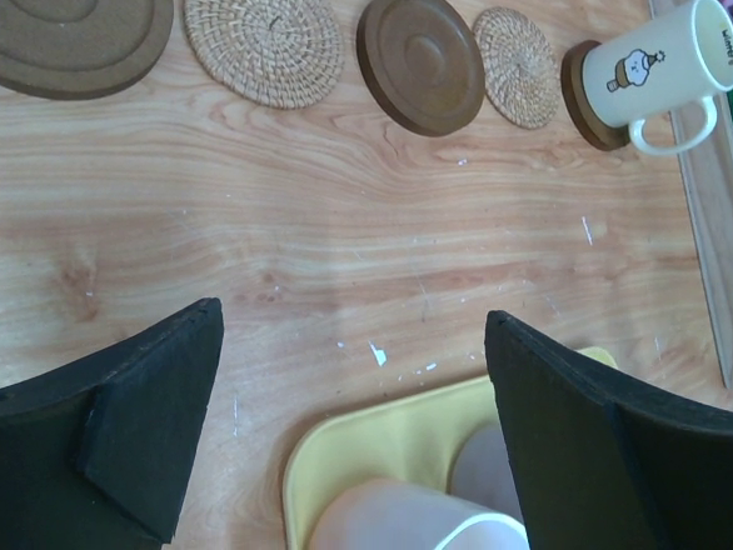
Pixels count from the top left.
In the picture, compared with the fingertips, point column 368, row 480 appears lower.
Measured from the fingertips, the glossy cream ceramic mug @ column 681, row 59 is 39.3 cm away.
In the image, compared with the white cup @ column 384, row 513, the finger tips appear higher.
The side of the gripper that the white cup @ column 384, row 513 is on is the right.
